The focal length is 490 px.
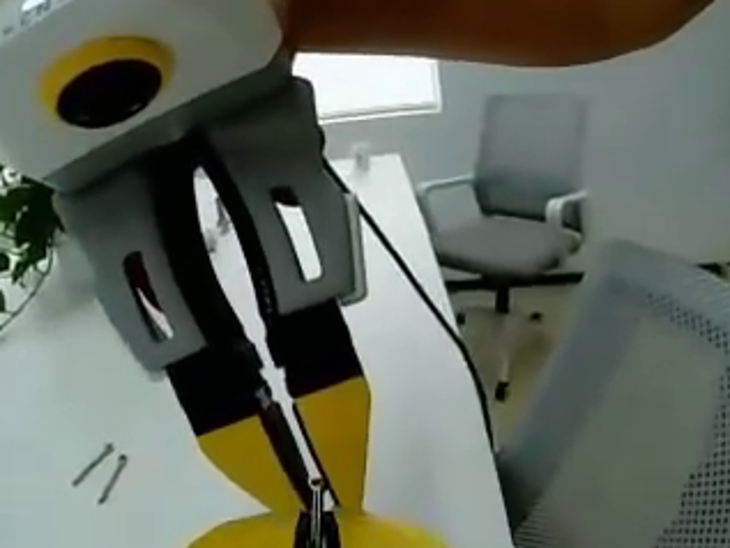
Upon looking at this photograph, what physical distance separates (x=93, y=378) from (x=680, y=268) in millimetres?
511

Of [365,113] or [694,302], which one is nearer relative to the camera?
[694,302]

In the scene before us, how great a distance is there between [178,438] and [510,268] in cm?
115.6

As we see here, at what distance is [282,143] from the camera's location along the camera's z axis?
0.124 meters

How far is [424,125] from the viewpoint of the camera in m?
2.151

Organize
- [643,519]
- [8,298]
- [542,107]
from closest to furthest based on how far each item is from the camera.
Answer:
[643,519] → [8,298] → [542,107]

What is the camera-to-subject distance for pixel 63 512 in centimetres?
26.1

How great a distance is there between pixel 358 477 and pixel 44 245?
2.285 feet

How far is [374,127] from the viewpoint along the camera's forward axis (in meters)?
2.168

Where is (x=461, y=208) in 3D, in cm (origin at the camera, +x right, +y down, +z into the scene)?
(41.8, -28.2, 204.6)

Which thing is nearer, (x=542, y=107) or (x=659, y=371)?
(x=659, y=371)

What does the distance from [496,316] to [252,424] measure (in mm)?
1902

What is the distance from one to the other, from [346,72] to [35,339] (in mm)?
1919

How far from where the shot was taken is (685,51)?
181.0cm

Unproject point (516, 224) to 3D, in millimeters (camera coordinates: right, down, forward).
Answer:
(547, -179, 1678)

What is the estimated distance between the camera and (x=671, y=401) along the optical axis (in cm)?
19.7

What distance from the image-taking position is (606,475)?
22.3 centimetres

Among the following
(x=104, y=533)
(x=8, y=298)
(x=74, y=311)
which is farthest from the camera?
(x=8, y=298)

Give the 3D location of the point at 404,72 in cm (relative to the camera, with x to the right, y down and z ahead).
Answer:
(19.8, -93.0, 210.8)

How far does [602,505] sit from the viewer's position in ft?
0.709

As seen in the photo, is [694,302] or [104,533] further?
[104,533]

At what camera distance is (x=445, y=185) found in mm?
1708

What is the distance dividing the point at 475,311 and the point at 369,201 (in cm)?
108.0
